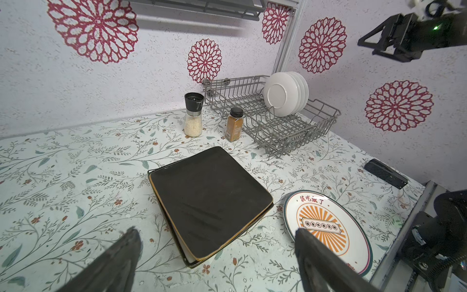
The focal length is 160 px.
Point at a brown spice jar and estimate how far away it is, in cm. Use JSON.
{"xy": [236, 117], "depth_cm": 53.0}
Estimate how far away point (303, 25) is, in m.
0.79
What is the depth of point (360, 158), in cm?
60.9
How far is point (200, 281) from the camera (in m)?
0.28
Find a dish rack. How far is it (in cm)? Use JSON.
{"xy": [240, 89], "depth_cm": 88.8}
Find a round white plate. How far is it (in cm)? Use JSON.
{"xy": [281, 88], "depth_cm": 69.3}
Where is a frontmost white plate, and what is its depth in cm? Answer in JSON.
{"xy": [312, 212], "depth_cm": 39.6}
